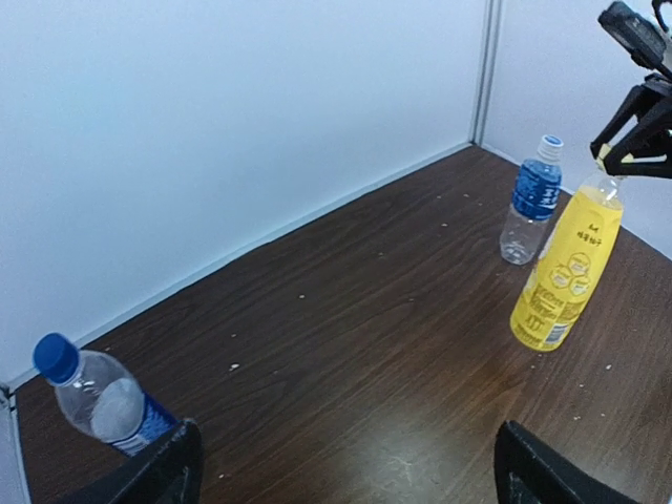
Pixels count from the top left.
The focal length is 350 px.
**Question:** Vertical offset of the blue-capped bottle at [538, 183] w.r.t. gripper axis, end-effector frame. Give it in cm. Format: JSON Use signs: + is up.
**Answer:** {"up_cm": 1}

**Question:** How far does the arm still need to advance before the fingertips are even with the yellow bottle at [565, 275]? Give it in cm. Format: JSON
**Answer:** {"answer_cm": 20}

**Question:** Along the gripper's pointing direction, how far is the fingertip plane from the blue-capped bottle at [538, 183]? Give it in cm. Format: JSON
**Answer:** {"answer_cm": 36}

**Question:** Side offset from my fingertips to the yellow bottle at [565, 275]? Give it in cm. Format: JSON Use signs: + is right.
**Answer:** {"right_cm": 21}

